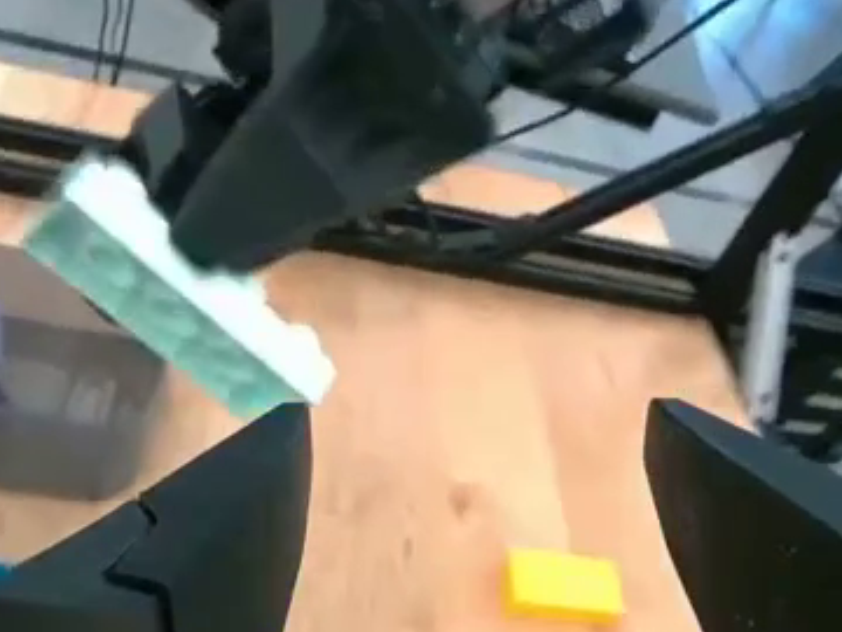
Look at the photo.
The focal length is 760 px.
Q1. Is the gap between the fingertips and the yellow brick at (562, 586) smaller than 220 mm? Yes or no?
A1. no

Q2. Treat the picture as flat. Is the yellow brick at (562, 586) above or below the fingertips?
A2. below

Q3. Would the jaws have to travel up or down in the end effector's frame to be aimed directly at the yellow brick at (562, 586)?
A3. down

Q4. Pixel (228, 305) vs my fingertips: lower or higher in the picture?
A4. higher

